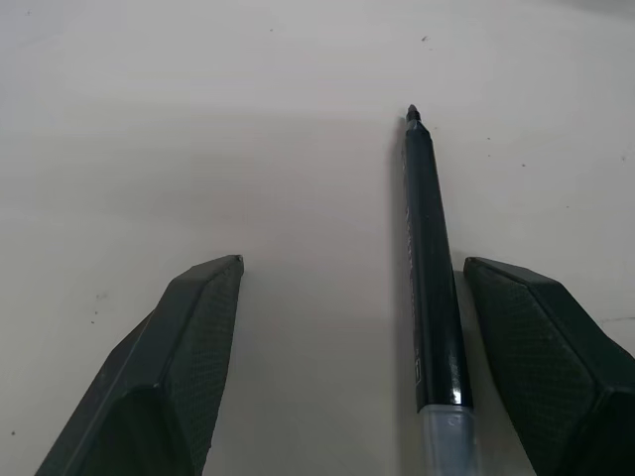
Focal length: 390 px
**Question:** What is the depth value of the black marker at <429, 268>?
**Answer:** 9.2 cm

**Question:** Check whether the distance from the camera to the surface at <417, 170> is below 6 cm. Answer yes or no.
**Answer:** no

**Question:** Compute the depth of the surface at <332, 355> in camera coordinates.
**Answer:** 9.3 cm

**Question:** For the surface at <235, 322> and the surface at <569, 324>, whose distance to the camera is larger?
**Answer:** the surface at <235, 322>

**Question:** how far behind the surface at <201, 327>, depth-wise, is the surface at <480, 235>?
**Answer:** 3.8 cm

**Question:** Give me the range from the camera to the surface at <371, 236>.
**Answer:** 10.7 cm

**Question:** Give the 3D distance separating the surface at <201, 327> and the black marker at <429, 268>.
**Answer:** 5.3 cm

